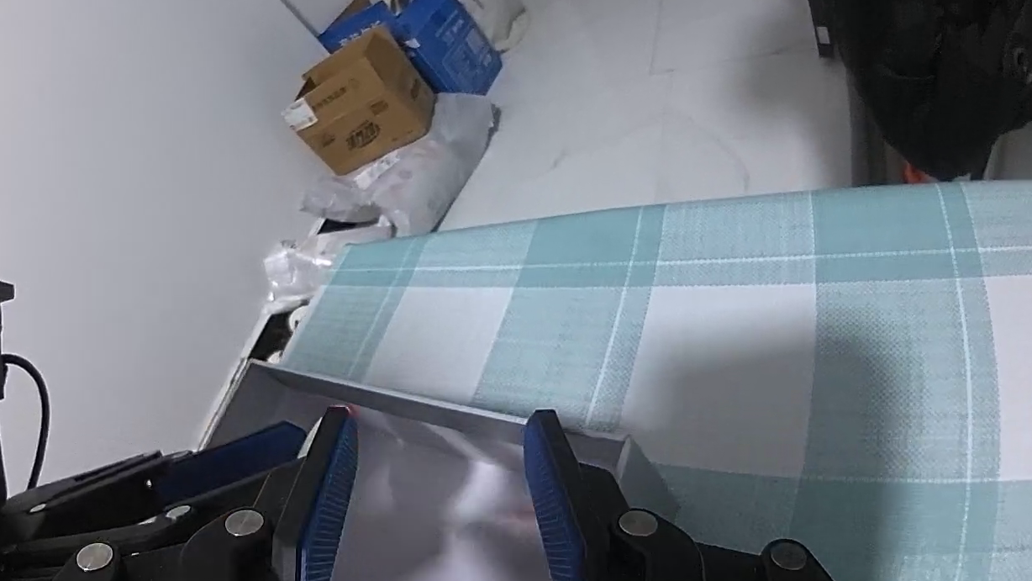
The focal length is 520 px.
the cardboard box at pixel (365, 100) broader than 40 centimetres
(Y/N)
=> N.
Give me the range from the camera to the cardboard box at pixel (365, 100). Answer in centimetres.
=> 102.5 centimetres.
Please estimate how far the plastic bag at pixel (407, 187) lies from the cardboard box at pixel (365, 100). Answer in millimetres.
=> 212 millimetres.
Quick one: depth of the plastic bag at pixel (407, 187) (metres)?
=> 1.022 metres.
